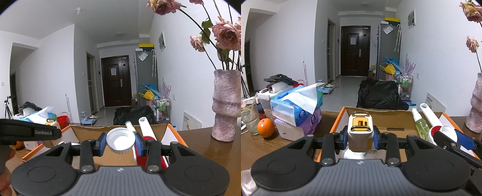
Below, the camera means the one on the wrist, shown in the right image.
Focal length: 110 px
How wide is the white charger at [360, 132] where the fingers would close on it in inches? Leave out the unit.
1.1
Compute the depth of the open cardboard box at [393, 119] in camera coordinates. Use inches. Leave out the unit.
12.8
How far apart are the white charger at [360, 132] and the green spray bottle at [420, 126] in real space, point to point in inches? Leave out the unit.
8.6
